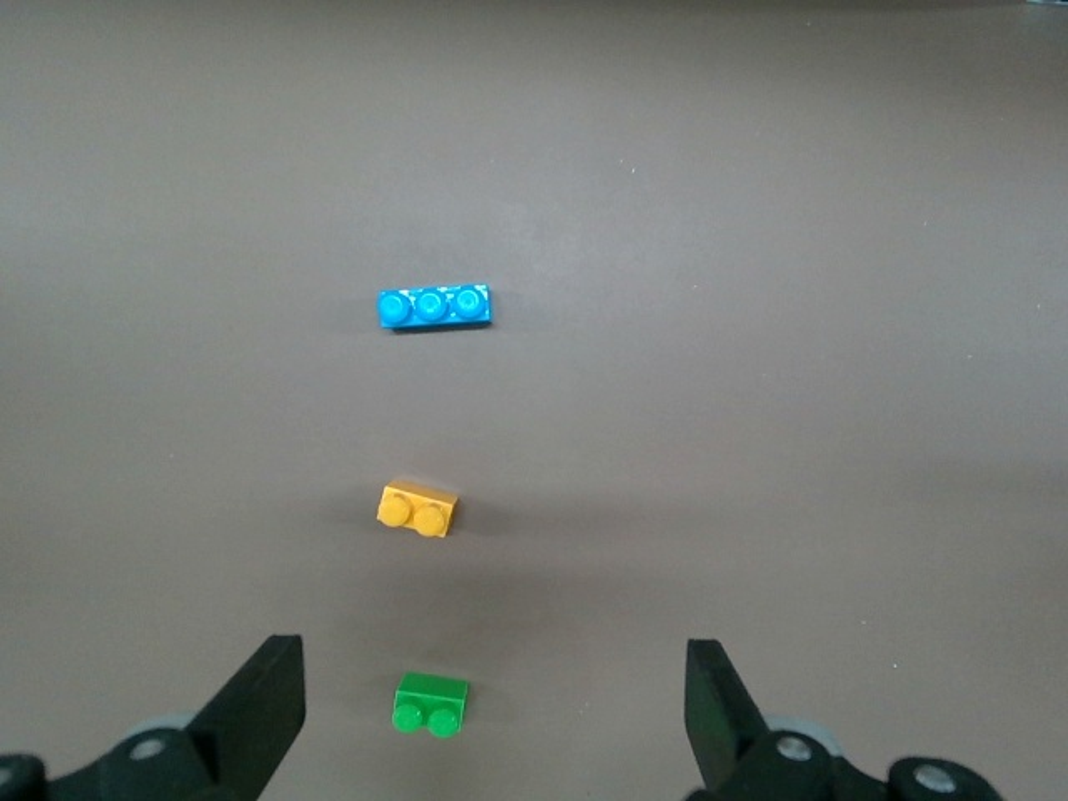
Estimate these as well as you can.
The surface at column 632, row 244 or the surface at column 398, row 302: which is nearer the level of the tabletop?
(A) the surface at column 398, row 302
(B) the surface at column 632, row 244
(B) the surface at column 632, row 244
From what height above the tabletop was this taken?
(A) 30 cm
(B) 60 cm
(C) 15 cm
(B) 60 cm
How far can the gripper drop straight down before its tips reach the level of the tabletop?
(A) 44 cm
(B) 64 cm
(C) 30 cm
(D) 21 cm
(A) 44 cm
